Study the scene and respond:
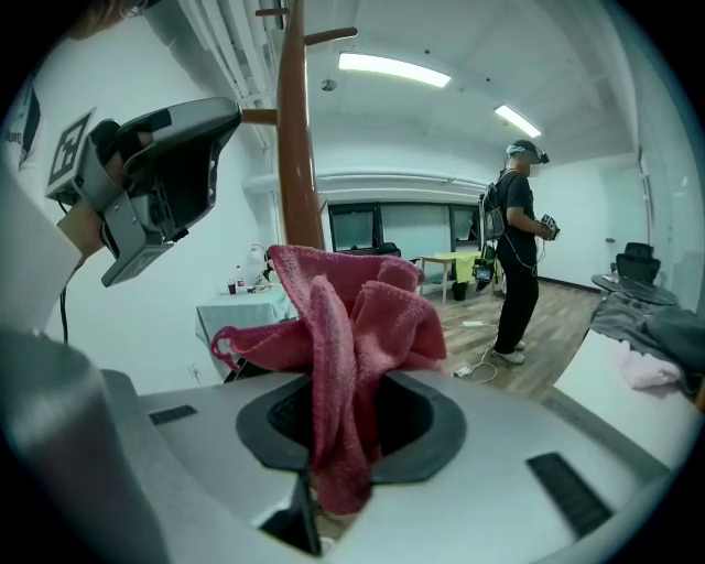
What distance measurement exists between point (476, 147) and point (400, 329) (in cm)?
441.1

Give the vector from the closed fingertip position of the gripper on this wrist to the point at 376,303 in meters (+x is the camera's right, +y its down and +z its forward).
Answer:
(0.022, -0.039, -0.011)

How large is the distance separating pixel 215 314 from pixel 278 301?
18.69 inches

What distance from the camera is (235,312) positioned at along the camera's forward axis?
3.205 ft

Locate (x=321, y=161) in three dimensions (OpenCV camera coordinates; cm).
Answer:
(-45.3, -184.6, 226.0)

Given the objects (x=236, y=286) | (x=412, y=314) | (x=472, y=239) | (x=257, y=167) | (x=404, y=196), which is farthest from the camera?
(x=472, y=239)

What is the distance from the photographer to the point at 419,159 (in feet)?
7.828

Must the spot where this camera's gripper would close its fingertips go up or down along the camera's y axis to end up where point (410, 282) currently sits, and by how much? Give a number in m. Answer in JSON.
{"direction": "up", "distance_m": 0.051}

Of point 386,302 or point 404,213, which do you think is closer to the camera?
point 386,302

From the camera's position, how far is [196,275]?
3.311 feet

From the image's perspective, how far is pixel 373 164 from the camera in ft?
7.741

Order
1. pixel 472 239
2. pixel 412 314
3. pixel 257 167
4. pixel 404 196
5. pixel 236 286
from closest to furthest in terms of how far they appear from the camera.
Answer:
pixel 412 314
pixel 236 286
pixel 257 167
pixel 404 196
pixel 472 239

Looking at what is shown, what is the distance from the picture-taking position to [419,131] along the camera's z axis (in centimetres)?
228.1

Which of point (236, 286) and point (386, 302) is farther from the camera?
point (236, 286)

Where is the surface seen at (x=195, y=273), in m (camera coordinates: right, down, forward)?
(-1.186, -0.040, 0.999)

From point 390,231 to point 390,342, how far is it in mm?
3210

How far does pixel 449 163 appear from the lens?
242.6 centimetres

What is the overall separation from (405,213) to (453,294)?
1776mm

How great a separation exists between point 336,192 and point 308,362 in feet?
9.273

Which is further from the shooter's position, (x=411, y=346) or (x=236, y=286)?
(x=236, y=286)

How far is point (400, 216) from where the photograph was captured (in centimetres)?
304.6

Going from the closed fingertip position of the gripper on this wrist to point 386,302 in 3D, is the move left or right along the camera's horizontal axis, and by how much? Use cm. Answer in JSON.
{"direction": "right", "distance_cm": 2.8}

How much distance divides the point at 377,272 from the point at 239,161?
2678 mm

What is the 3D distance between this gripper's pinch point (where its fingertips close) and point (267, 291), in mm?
1349

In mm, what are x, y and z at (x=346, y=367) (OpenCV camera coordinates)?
(-2, 44, 77)

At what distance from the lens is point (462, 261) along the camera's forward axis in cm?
219.3

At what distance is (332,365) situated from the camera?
74 millimetres
